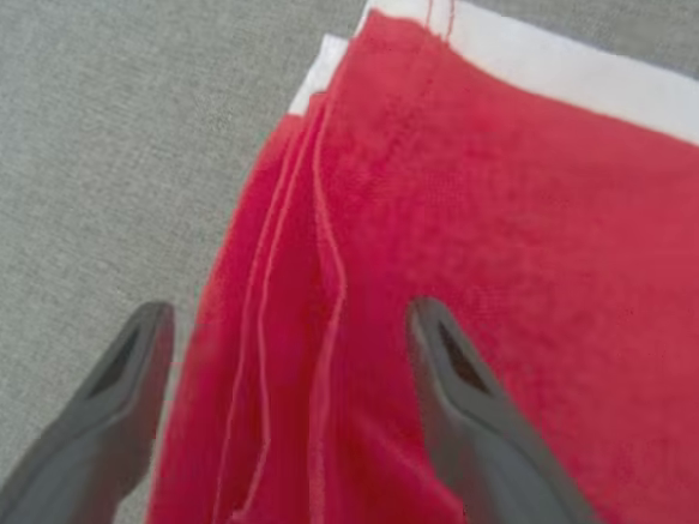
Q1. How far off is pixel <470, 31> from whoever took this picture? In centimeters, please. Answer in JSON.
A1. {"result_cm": 17.7}

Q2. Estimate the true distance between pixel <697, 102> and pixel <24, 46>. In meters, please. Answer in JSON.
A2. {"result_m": 0.216}

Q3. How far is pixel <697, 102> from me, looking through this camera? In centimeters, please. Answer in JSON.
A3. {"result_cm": 16.1}

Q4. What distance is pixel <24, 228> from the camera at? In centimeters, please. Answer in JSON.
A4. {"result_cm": 18.8}

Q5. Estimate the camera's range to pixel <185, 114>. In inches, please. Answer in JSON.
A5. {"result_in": 7.4}

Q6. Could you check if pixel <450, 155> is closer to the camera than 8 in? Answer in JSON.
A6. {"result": true}

